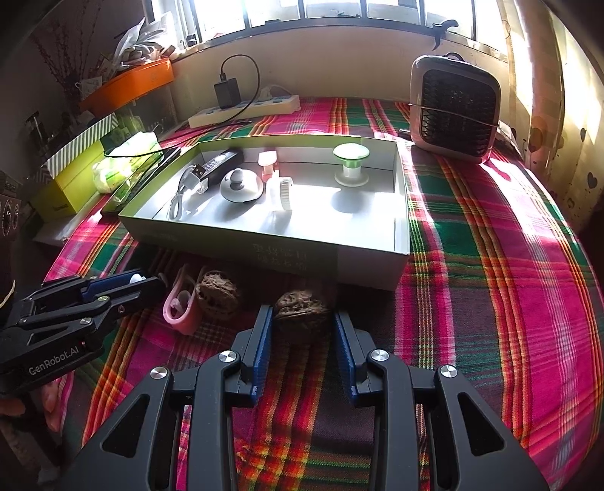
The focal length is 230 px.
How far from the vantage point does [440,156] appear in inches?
9.47

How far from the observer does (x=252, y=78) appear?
45.2 cm

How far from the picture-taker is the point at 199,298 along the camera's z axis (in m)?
0.125

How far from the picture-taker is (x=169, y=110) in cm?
48.3

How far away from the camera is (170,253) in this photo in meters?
0.181

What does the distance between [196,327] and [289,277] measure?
69mm

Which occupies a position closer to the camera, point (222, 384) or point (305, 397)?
point (222, 384)

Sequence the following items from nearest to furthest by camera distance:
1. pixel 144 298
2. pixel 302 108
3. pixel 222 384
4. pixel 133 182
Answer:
pixel 222 384 → pixel 144 298 → pixel 133 182 → pixel 302 108

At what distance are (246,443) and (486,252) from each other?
21.2 cm

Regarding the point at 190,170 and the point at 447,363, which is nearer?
the point at 447,363

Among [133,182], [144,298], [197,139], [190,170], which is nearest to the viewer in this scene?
[144,298]

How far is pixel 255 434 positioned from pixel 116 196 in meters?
0.367

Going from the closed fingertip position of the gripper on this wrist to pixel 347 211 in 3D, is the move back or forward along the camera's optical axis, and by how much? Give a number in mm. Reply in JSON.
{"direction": "forward", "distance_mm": 56}

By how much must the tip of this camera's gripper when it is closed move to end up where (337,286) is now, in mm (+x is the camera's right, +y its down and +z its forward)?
(22, -16, 15)

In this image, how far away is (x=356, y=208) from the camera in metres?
0.186

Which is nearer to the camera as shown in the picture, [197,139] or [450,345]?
[450,345]

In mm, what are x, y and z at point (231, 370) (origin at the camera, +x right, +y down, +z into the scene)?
(-24, 42, 73)

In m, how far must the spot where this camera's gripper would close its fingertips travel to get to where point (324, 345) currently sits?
0.021

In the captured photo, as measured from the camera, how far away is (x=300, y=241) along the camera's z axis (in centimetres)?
12.1

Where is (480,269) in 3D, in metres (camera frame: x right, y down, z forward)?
(0.135, 0.012, 0.135)

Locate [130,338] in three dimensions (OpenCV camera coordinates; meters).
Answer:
(-0.126, 0.064, 0.131)

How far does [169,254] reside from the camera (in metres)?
0.180

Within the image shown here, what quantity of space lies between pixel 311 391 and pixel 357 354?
0.149ft

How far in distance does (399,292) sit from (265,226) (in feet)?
0.370

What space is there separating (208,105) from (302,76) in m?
0.274

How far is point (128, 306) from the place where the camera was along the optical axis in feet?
0.363

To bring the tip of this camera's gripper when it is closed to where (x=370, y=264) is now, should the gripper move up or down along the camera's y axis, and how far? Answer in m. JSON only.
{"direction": "up", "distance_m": 0.031}
